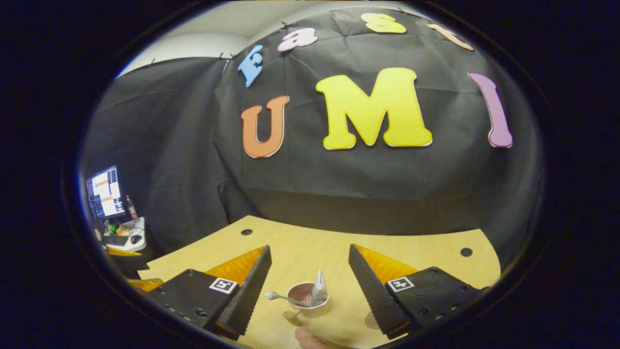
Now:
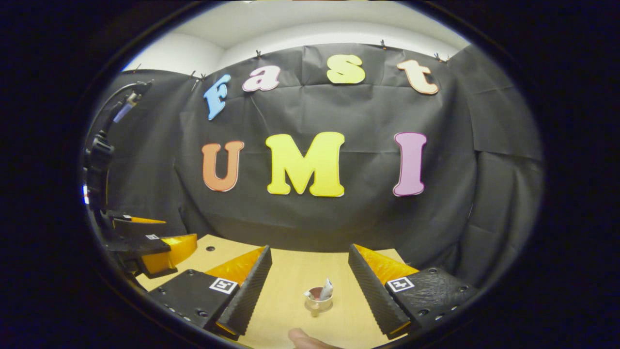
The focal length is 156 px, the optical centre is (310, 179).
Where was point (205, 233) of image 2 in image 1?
[245, 214]
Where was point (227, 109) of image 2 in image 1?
[265, 72]
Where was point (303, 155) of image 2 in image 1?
[368, 94]
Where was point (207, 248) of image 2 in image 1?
[243, 231]
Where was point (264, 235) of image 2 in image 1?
[321, 211]
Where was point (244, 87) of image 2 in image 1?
[279, 48]
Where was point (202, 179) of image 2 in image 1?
[242, 147]
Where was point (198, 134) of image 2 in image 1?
[236, 103]
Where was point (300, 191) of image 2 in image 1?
[370, 141]
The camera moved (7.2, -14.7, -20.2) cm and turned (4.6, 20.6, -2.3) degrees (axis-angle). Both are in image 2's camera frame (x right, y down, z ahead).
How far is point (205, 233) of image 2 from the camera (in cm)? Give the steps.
Same point in image 1: (245, 214)
Lens distortion: too large to triangulate
Depth by eye ≈ 80.1 cm
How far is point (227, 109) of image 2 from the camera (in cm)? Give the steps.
Same point in image 1: (265, 72)
Lens distortion: too large to triangulate
Depth by eye ≈ 74.6 cm
